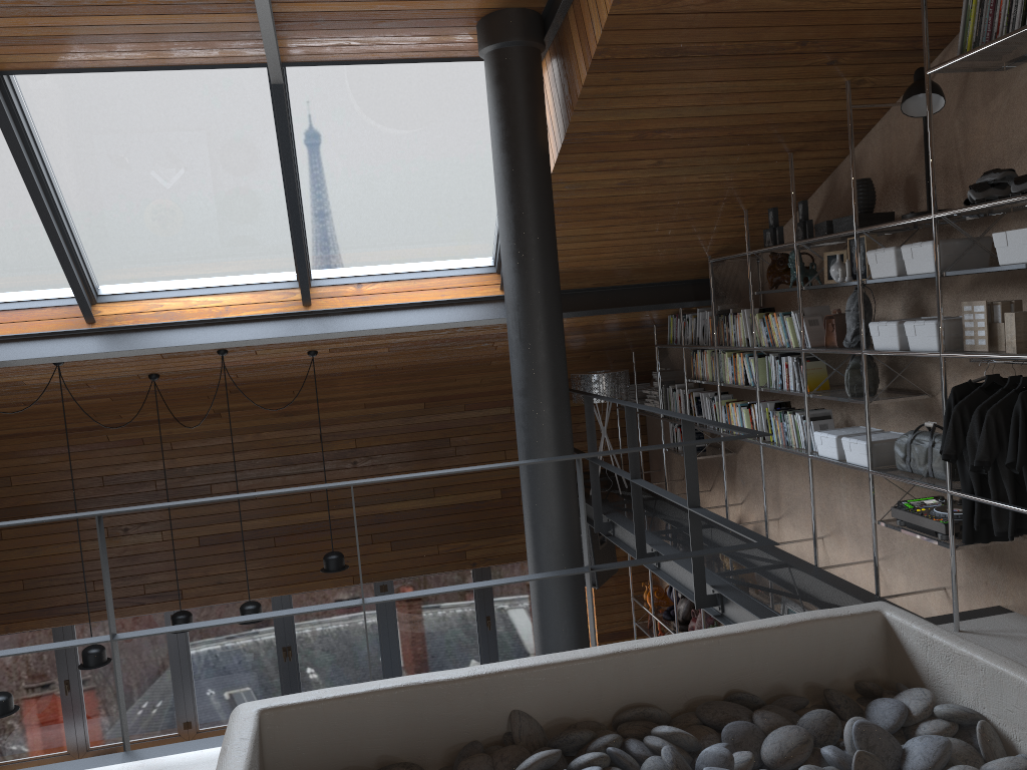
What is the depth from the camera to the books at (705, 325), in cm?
637.9
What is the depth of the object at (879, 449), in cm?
445.9
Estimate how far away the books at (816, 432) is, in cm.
494.4
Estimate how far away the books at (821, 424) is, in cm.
496.9
